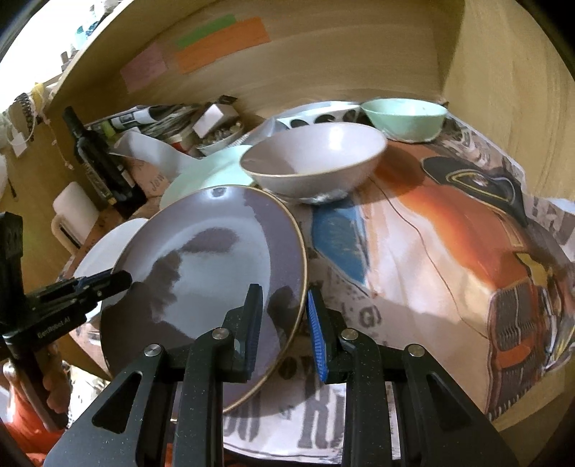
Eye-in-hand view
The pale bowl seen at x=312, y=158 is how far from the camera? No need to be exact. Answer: 11 in
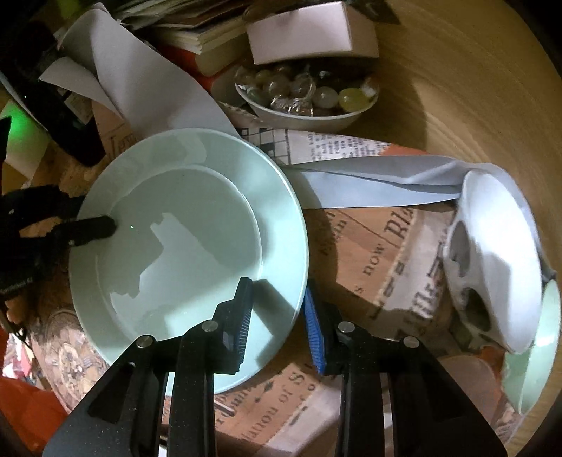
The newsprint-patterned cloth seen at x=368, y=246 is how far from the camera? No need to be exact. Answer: 5 in
